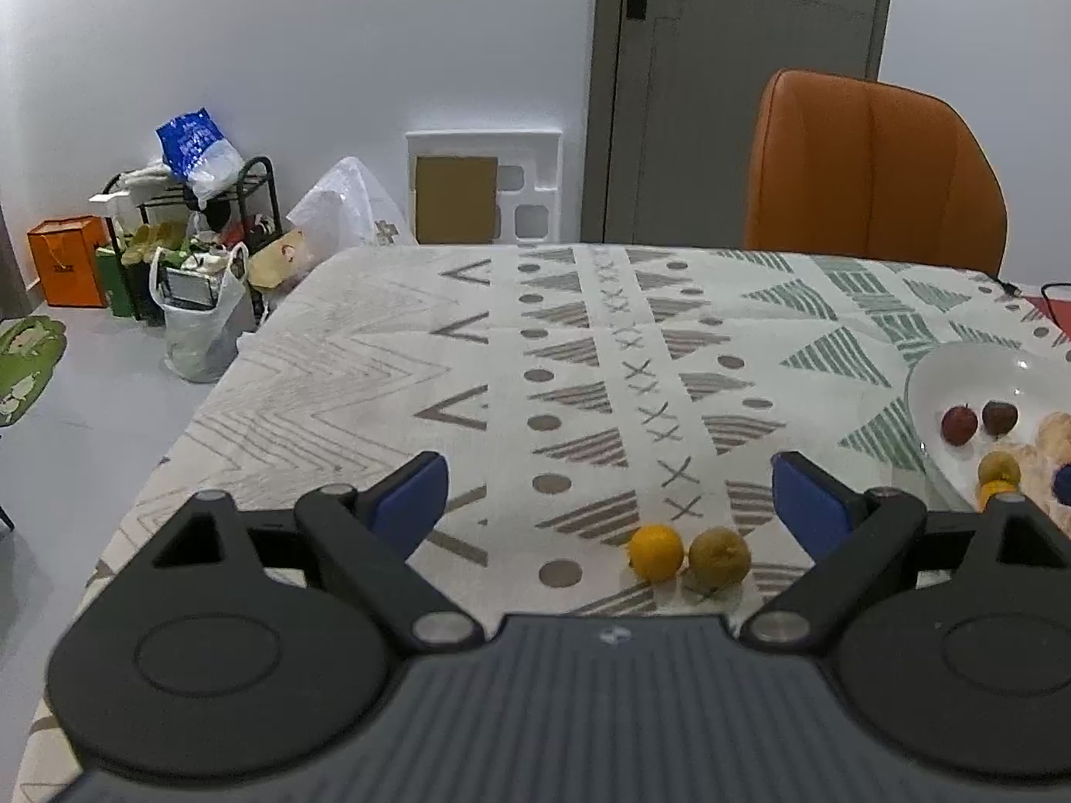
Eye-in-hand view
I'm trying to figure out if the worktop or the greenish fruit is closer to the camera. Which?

The greenish fruit is the nearer one.

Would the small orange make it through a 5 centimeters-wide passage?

yes

